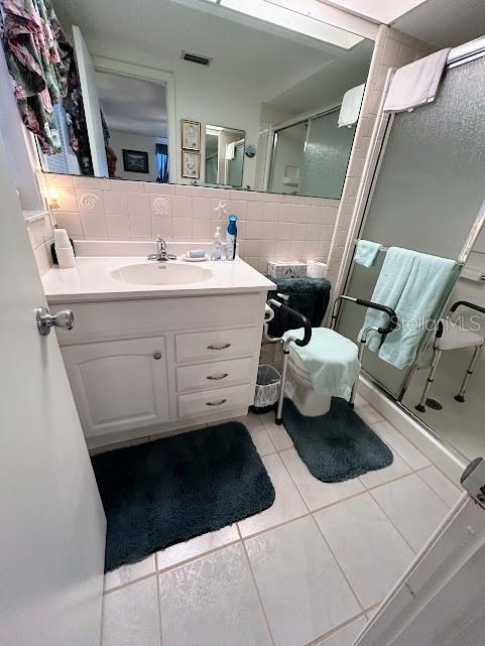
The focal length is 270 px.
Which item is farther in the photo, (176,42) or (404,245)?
(404,245)

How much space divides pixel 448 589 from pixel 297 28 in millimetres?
2005

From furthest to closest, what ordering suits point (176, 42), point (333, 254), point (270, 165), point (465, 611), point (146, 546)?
point (333, 254) > point (270, 165) > point (176, 42) > point (146, 546) > point (465, 611)

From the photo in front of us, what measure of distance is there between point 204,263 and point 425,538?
153 centimetres

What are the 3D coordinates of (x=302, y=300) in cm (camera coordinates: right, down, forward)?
(37, -14, 163)

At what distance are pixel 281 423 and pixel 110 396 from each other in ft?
3.05

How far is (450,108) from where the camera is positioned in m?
1.27

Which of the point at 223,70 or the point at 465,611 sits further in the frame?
the point at 223,70

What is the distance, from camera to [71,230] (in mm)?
1297

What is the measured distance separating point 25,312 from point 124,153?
1.10 metres

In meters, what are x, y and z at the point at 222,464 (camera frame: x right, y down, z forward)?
(-0.10, 0.67, 1.28)

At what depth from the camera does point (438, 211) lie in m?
1.37

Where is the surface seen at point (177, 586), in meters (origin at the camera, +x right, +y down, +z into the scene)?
(-0.21, 0.88, 0.89)

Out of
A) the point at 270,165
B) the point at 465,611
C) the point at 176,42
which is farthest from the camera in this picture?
the point at 270,165

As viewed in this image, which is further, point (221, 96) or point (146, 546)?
point (221, 96)

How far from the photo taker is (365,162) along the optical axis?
64.1 inches

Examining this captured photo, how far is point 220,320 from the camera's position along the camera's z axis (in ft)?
3.79

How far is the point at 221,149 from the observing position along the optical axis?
1409 millimetres

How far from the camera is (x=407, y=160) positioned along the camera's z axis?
1485 millimetres

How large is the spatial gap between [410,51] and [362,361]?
178 cm

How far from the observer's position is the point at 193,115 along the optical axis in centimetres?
131

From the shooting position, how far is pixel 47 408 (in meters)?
0.57

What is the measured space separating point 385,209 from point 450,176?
35 centimetres
